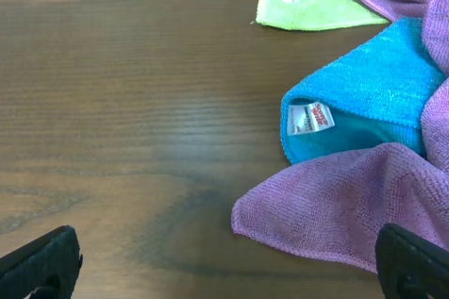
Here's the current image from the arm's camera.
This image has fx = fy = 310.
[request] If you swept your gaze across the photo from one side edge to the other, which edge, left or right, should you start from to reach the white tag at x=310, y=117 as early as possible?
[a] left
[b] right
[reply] [b] right
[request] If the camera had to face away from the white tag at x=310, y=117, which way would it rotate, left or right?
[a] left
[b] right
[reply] [a] left
